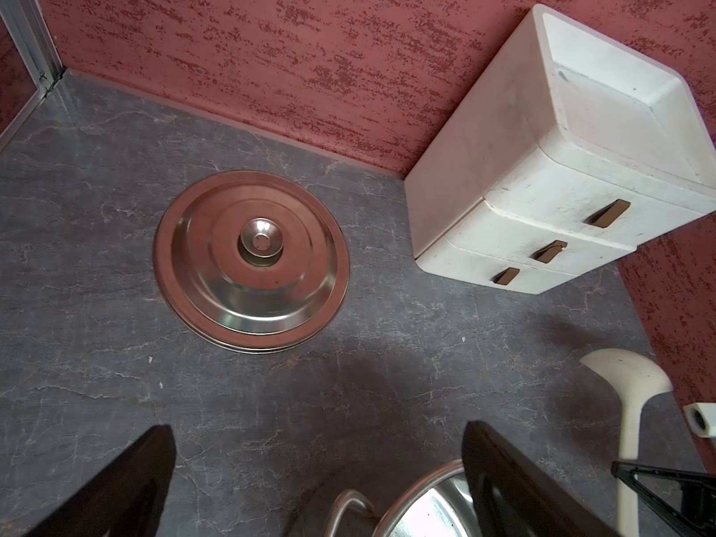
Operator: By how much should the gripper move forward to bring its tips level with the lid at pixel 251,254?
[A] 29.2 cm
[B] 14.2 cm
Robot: [A]
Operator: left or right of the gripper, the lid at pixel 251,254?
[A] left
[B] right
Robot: [A]
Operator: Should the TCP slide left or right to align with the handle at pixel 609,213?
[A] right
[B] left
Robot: [A]
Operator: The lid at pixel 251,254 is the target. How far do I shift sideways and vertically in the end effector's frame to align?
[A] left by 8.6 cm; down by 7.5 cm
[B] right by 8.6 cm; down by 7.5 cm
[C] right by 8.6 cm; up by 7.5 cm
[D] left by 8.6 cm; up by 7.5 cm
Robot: [A]
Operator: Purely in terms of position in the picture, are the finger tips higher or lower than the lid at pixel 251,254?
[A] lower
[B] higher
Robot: [A]
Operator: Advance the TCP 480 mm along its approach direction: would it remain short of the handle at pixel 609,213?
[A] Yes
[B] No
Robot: [B]
